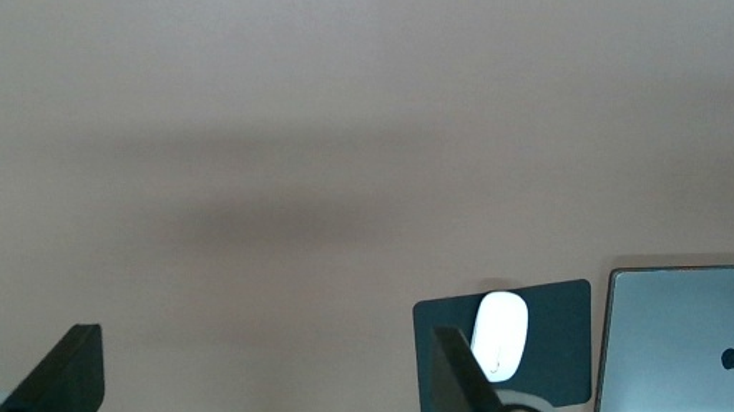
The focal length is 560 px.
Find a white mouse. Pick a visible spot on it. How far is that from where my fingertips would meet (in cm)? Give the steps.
Where the fingertips would meet: pixel (267, 338), depth ≈ 16.4 cm
White mouse: pixel (500, 334), depth ≈ 62.6 cm
Ahead = object depth − fingertip depth = 62.6 − 16.4 = 46.2 cm
Right of the fingertips ≈ 23.5 cm
Down from the fingertips ≈ 17.0 cm
Straight-line distance = √(ahead² + right² + down²) = √(46.2² + 23.5² + 17.0²) = 54.5 cm
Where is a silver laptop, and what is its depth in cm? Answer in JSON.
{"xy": [683, 345], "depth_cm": 64.9}
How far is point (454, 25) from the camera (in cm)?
56.6
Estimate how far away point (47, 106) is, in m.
0.563
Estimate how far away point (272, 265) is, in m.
0.608
